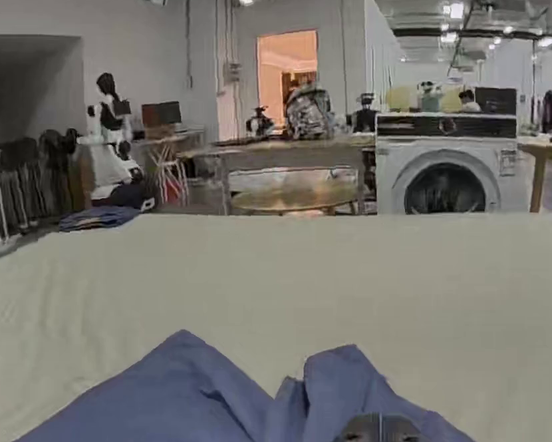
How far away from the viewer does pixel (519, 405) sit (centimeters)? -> 30.6 centimeters
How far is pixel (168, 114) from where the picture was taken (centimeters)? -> 577.9 centimeters
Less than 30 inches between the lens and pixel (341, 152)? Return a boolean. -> False
